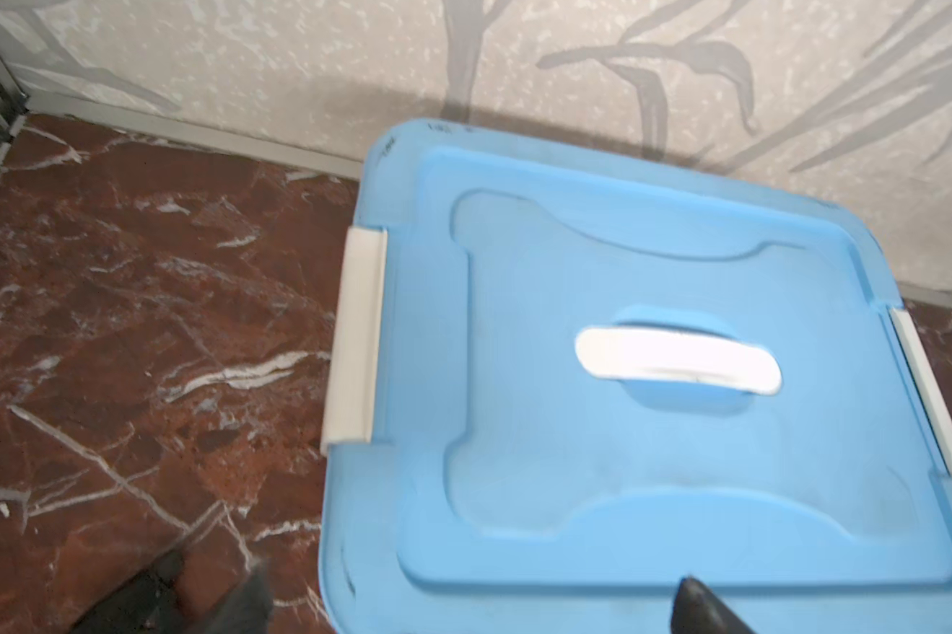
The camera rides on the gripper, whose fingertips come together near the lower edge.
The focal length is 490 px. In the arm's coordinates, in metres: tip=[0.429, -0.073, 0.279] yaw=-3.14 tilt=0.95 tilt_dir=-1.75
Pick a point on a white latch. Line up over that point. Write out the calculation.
White latch: at (356, 342)
Going straight down, the gripper lands at: (401, 603)
Offset right in the picture ~ -0.024 m
Offset up in the picture ~ 0.092 m
Picture right, in the arm's axes = (cos(yaw), sin(yaw)) = (cos(-3.14), sin(-3.14)) = (-1.000, -0.002)
Picture up, in the arm's axes = (-sin(yaw), cos(yaw)) = (0.002, -1.000)
Move = offset right * picture right + offset up * picture up = -0.024 * (-1.000, -0.002) + 0.092 * (0.002, -1.000) = (0.024, -0.092) m
Target = tip + move = (0.429, -0.073) + (0.024, -0.092) = (0.453, -0.165) m
Length of the move = sqrt(0.024**2 + (-0.092)**2) = 0.095 m
Lined up already (within 0.02 m)? 0.095 >= 0.02, so no
